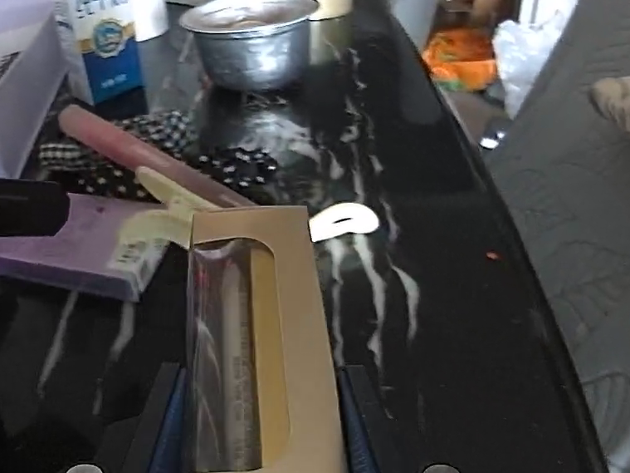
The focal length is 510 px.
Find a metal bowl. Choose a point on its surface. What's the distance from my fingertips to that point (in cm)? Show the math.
Where the fingertips would meet: at (266, 385), depth ≈ 12.9 cm
Metal bowl: at (253, 37), depth ≈ 30.8 cm
Forward = object depth − fingertip depth = 30.8 − 12.9 = 17.9 cm
Right of the fingertips ≈ -0.7 cm
Down from the fingertips ≈ -16.8 cm
Total distance = √(forward² + right² + down²) = √(17.9² + (-0.7)² + (-16.8)²) = 24.6 cm
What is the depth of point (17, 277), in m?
0.23
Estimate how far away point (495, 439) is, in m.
0.16
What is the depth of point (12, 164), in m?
0.29
